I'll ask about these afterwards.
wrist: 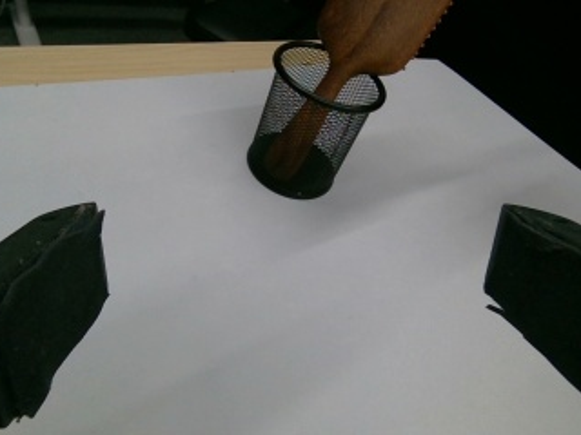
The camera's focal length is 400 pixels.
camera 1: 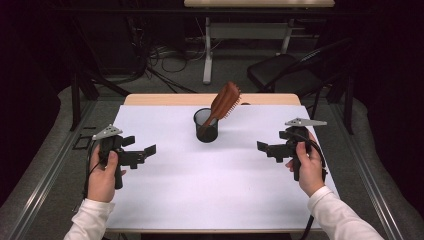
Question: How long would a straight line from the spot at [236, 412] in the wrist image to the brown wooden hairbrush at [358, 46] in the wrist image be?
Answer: Approx. 27.0 cm.

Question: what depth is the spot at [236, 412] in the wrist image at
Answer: Approx. 21.7 cm.

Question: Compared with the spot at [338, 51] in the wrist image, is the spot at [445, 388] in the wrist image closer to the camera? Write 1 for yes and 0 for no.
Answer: 1

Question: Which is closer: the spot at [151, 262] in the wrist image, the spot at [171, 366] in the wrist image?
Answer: The spot at [171, 366] in the wrist image.

